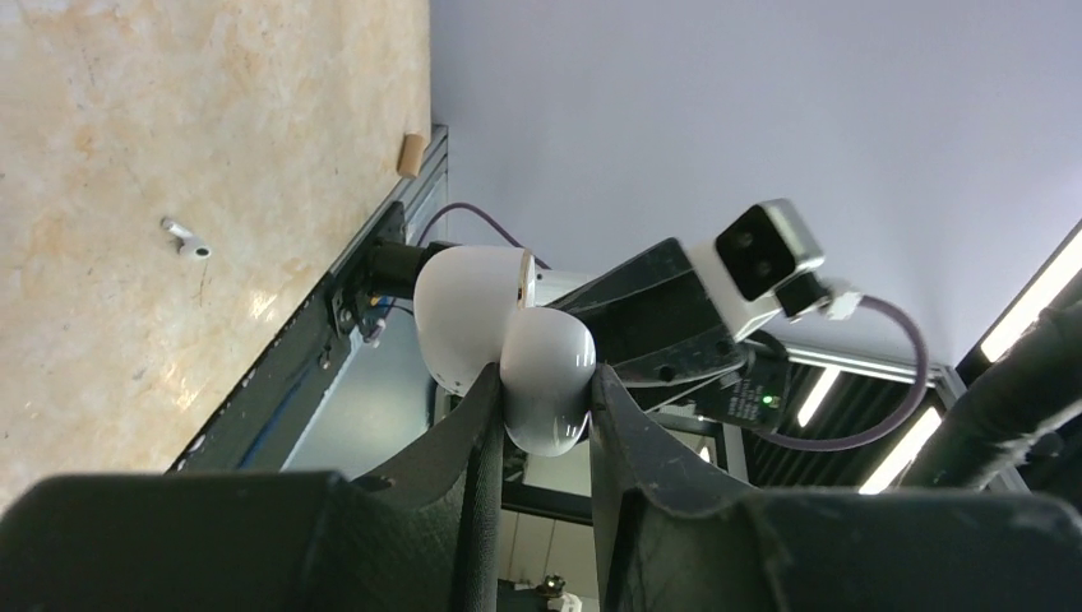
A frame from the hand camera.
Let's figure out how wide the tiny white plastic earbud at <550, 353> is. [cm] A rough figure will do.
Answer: Close to 2 cm.
